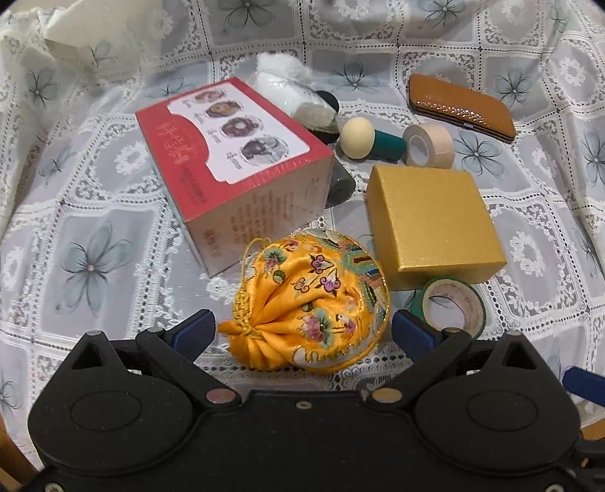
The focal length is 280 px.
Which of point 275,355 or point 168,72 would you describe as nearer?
point 275,355

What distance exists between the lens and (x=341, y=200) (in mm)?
214

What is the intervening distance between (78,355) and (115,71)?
431mm

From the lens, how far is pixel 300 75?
0.26 metres

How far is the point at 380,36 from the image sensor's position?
272mm

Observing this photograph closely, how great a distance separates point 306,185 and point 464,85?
1.043 feet

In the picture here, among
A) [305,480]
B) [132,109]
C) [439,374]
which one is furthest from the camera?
[132,109]

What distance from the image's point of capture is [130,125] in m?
0.27

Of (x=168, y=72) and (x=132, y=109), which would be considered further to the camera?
(x=168, y=72)

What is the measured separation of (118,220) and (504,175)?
0.38 meters

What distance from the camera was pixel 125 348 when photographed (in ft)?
0.26

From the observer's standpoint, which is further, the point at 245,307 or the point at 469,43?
the point at 469,43

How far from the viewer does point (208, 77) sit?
1.057 feet

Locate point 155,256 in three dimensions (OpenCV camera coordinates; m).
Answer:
(-0.109, 0.007, 0.186)

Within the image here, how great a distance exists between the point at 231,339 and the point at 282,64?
25.9cm

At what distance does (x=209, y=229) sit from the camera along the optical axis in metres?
0.14

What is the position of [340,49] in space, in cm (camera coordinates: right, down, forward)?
(4.5, -24.7, 29.0)

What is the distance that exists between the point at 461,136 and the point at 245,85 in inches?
9.54

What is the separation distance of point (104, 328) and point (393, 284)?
19.8 centimetres

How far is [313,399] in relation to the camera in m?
0.06

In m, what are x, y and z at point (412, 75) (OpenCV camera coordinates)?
(0.145, -0.228, 0.308)

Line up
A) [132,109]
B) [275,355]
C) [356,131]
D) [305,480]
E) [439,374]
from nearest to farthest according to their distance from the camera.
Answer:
[305,480], [439,374], [275,355], [356,131], [132,109]

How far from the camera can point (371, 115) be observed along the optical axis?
0.924 ft
